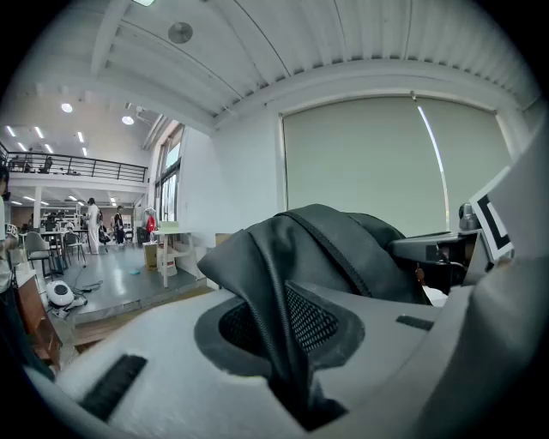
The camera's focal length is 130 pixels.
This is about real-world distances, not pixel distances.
Can you measure the spot at pixel (x=273, y=194) to the spot at pixel (x=221, y=132)?
Answer: about 1.48 meters
How far back from the lens is the spot at pixel (x=371, y=116)?
Answer: about 1.01 meters
Which is at less depth: the spot at pixel (x=273, y=194) or the spot at pixel (x=234, y=223)?
Answer: the spot at pixel (x=273, y=194)
Find the depth of the spot at pixel (x=324, y=296).
Answer: about 0.08 meters
camera to the spot at pixel (x=193, y=123) distance pls
Answer: about 1.51 meters
Is the spot at pixel (x=221, y=132) less than 3.4 meters away from where the picture was taken? True or false?
Answer: true
